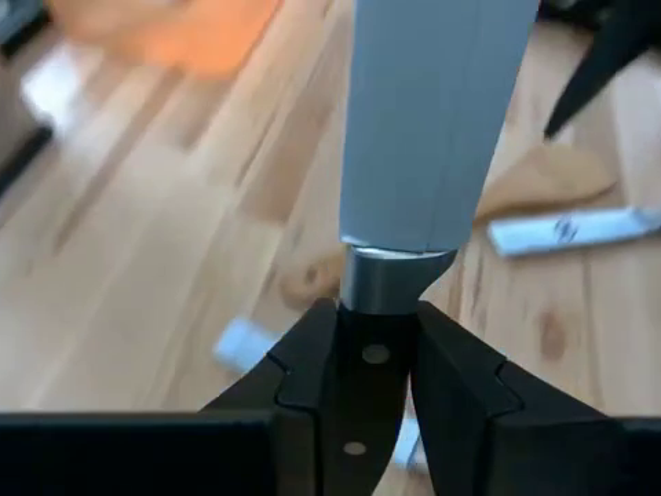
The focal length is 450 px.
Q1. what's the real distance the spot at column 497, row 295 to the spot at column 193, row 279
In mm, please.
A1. Around 213 millimeters, point to point.

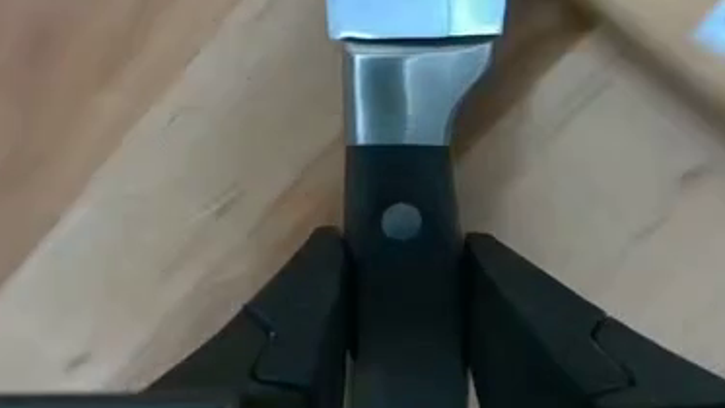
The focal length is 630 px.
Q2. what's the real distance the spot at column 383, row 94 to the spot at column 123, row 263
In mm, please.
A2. Around 58 millimeters, point to point.

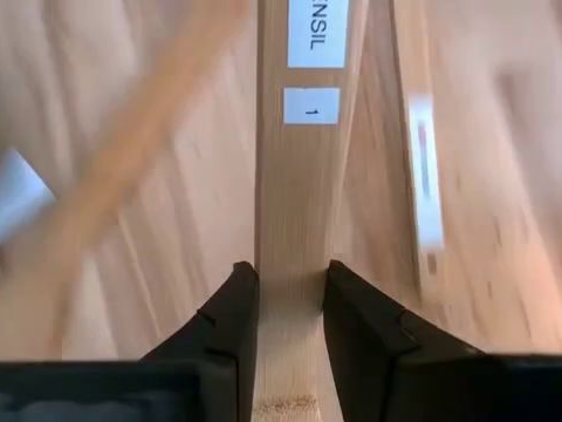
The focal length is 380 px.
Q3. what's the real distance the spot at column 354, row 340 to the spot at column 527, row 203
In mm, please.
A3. Around 170 millimeters, point to point.

